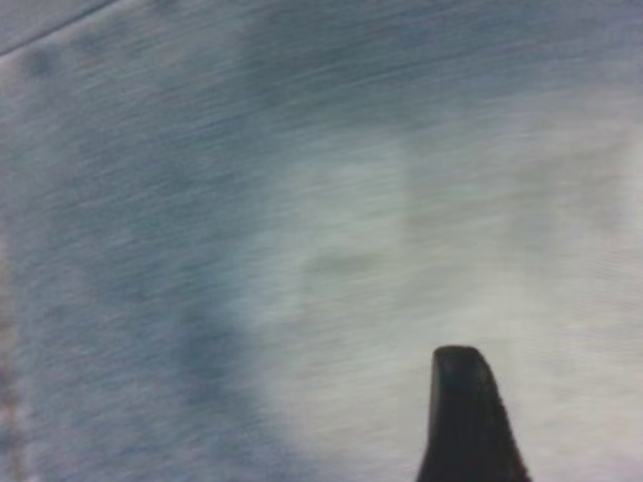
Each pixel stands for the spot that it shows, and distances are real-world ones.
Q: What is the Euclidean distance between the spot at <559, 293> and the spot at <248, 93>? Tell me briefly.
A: About 9.8 cm.
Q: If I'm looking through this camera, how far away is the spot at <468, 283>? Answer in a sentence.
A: The camera is 20.2 cm from the spot at <468, 283>.
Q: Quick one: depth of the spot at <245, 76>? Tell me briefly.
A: 20.1 cm.
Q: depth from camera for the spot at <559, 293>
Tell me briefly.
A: Somewhere near 20.1 cm.
